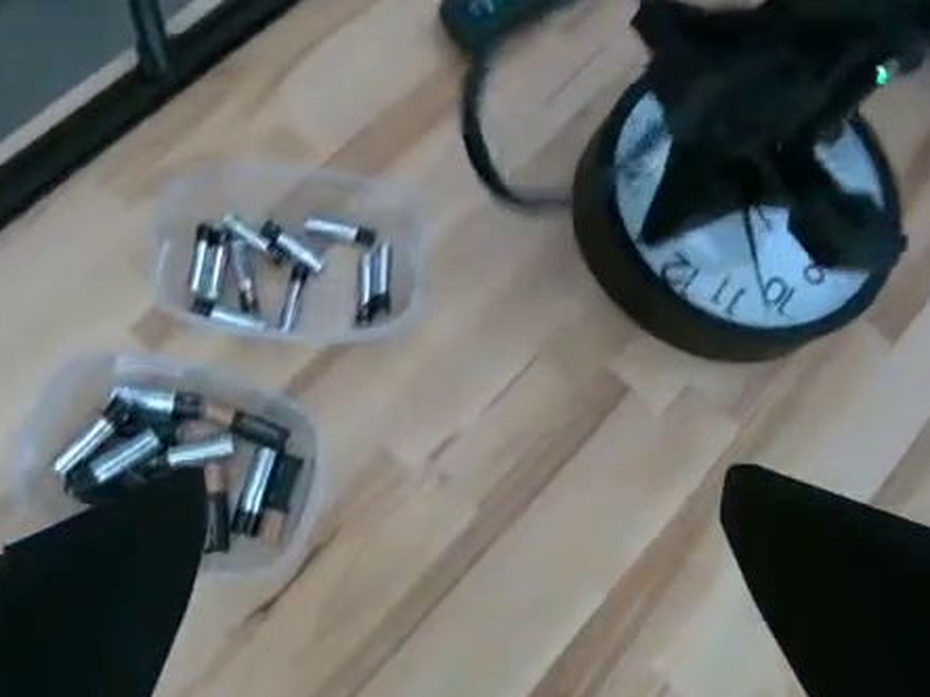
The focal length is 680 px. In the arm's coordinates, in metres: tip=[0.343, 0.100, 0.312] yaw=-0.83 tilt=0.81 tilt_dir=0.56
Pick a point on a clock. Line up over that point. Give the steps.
Clock: at (729, 303)
Where the gripper would land: (332, 648)
Offset right in the image ≈ 0.226 m
Offset up in the image ≈ 0.193 m
Image right, in the arm's axes = (cos(yaw), sin(yaw)) = (cos(-0.83), sin(-0.83)) = (0.675, -0.738)
Image up, in the arm's axes = (-sin(yaw), cos(yaw)) = (0.738, 0.675)
Move = offset right × image right + offset up × image up = 0.226 × (0.675, -0.738) + 0.193 × (0.738, 0.675) = (0.295, -0.037) m
Goal = tip + move = (0.343, 0.100) + (0.295, -0.037) = (0.638, 0.063) m
Length of the move = √(0.295² + (-0.037)²) = 0.297 m
Lined up already (within 0.02 m)? 0.297 ≥ 0.02, so no
